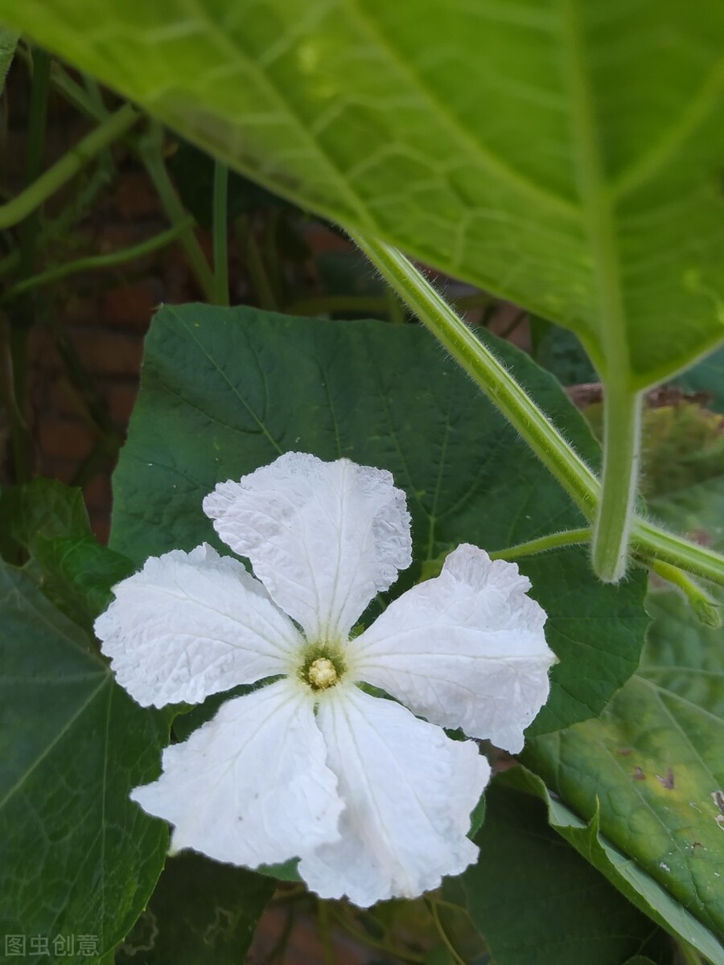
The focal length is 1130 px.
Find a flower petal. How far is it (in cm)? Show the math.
Position in the image: (394, 802)
Edge pixels: (392, 897), (394, 704)
Size in pixels = √((394 − 392)² + (897 − 704)²) = 193 px
True size ≈ 3.6 cm
Distance = focal length × true size / size in pixels = 1130 × 3.6 / 193 = 21.1 cm
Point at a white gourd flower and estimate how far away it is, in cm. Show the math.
Position in the image: (312, 700)
Edge pixels: (211, 495), (447, 873)
Size in pixels = √((447 − 211)² + (873 − 495)²) = 446 px
True size ≈ 8.8 cm
Distance = focal length × true size / size in pixels = 1130 × 8.8 / 446 = 22.3 cm
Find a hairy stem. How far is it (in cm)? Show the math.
Position in the image: (486, 372)
Edge pixels: (358, 236), (595, 500)
Size in pixels = √((595 − 358)² + (500 − 236)²) = 355 px
True size ≈ 7.6 cm
Distance = focal length × true size / size in pixels = 1130 × 7.6 / 355 = 24.2 cm
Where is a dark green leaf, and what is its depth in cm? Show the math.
Position in the image: (386, 425)
Edge pixels: (146, 359), (641, 583)
Size in pixels = √((641 − 146)² + (583 − 359)²) = 543 px
True size ≈ 13.8 cm
Distance = focal length × true size / size in pixels = 1130 × 13.8 / 543 = 28.7 cm
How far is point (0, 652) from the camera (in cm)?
28.4
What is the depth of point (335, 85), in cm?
14.8
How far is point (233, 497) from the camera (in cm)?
23.4
